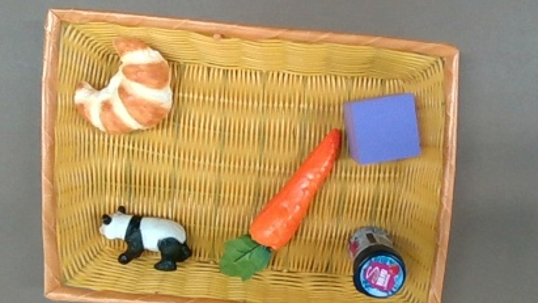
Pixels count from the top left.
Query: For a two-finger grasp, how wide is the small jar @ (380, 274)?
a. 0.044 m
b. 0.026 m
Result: a.
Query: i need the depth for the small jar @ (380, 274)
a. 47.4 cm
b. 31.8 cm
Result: a.
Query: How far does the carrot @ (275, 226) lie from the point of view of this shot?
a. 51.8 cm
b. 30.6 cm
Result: a.
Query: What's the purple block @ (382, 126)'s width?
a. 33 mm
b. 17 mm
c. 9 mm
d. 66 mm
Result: d.
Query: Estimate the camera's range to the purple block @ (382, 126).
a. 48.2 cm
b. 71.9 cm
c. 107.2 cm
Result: a.
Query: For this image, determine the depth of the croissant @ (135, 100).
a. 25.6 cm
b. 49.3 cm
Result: b.
